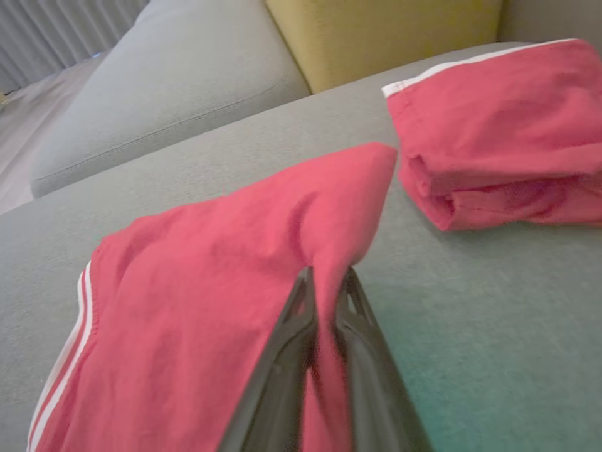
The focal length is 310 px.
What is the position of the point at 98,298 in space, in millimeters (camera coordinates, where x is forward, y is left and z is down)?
(210, 134, 48)

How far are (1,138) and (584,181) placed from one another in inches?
122.19

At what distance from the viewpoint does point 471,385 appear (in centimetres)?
13.8

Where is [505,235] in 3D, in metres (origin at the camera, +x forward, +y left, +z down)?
(0.180, -0.125, 0.006)

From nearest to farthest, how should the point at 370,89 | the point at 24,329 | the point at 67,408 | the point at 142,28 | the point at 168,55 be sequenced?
1. the point at 67,408
2. the point at 24,329
3. the point at 370,89
4. the point at 168,55
5. the point at 142,28

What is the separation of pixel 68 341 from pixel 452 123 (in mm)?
290

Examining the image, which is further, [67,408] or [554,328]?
[67,408]

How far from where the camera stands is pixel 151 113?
1.881 feet

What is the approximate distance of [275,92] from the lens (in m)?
0.564

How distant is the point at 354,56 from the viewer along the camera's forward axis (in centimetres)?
48.1

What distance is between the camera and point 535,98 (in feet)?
0.651

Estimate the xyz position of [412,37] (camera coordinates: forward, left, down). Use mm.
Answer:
(464, -165, -278)

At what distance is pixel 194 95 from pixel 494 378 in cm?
60.0

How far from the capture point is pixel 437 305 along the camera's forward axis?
0.540 ft

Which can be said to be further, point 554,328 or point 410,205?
point 410,205

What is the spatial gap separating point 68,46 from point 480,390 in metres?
4.215

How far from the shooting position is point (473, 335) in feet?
0.493

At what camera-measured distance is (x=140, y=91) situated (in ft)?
2.068

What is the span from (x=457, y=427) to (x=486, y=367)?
1.26 inches

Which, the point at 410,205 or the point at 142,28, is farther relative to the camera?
the point at 142,28

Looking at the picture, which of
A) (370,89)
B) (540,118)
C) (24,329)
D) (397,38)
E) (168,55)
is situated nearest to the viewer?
(540,118)

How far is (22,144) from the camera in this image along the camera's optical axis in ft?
6.474

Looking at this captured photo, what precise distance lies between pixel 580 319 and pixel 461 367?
0.066m
